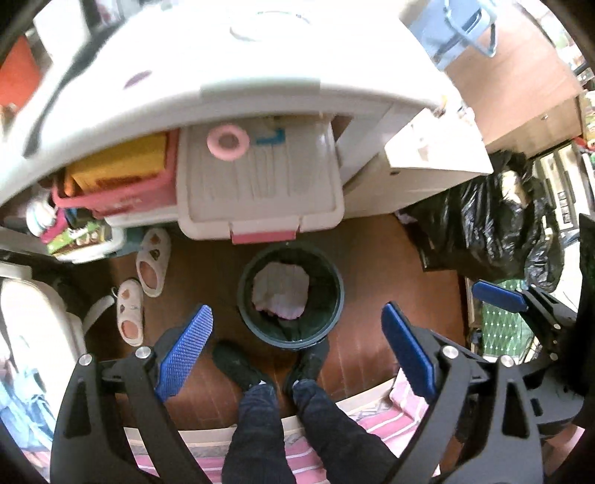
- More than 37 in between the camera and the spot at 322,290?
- No.
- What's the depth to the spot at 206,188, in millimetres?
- 311 mm.
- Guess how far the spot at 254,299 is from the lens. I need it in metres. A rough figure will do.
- 0.75 m.
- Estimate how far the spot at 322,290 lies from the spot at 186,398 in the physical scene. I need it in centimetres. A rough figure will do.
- 71 cm.
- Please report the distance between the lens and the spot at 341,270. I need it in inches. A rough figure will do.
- 35 in.
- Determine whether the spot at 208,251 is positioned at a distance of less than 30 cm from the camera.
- No.
